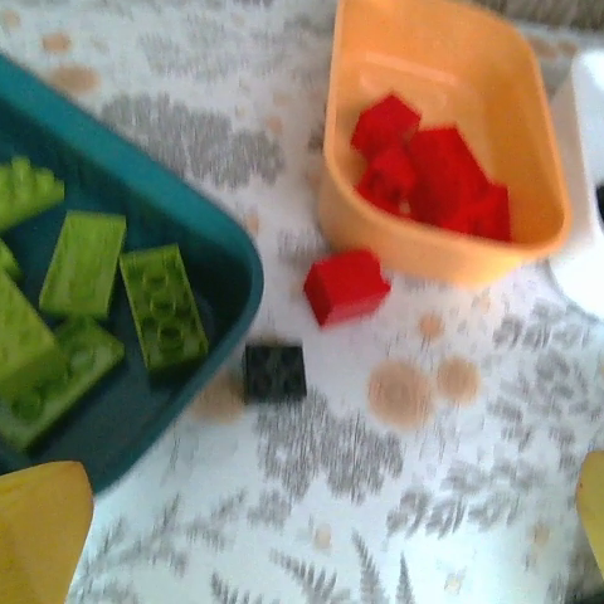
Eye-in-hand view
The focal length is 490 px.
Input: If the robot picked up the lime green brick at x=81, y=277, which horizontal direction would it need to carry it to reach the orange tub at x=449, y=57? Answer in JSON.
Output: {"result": "right"}
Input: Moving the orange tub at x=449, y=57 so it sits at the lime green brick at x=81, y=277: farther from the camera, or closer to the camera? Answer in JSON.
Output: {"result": "closer"}
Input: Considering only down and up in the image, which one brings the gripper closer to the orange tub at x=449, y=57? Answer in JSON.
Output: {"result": "up"}
